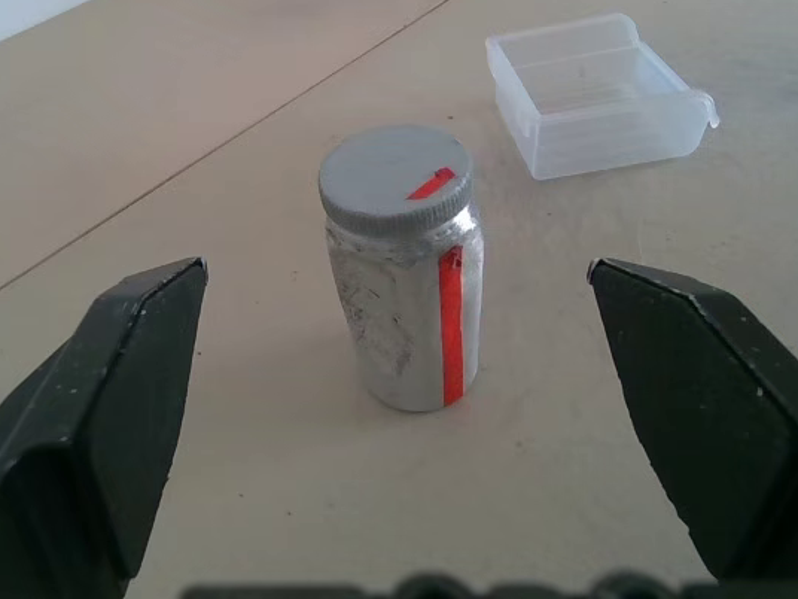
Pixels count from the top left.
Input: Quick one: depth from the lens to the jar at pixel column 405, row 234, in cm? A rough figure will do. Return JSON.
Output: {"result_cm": 17}
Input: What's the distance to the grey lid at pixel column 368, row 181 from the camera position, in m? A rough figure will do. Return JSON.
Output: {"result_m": 0.18}
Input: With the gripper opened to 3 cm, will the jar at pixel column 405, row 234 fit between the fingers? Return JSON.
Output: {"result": false}
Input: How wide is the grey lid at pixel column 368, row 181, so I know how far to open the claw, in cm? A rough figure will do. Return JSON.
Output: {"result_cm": 5}
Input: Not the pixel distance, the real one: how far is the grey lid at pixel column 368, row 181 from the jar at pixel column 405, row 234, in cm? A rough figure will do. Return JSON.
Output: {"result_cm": 2}
